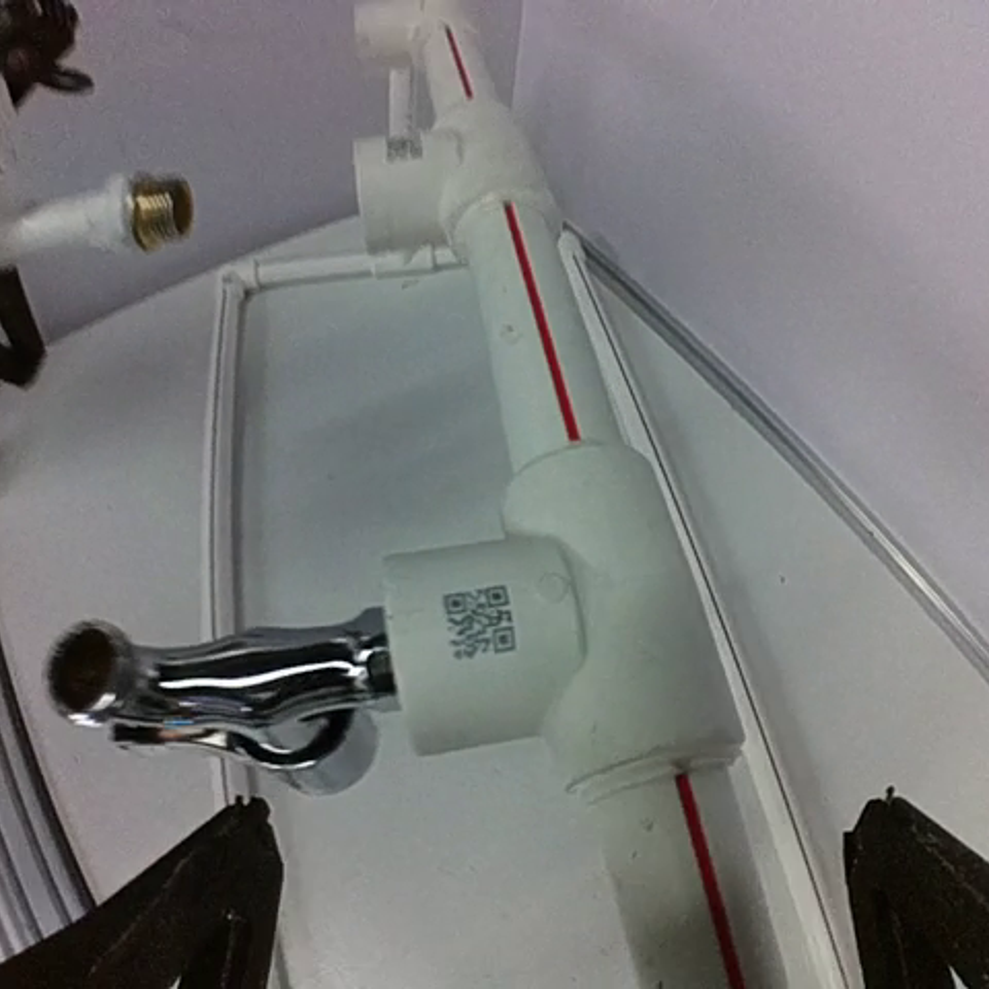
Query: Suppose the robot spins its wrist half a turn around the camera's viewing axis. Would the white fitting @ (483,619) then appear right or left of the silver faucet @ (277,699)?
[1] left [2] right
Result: 1
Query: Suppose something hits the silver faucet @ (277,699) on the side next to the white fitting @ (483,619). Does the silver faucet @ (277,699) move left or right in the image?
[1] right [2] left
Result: 2
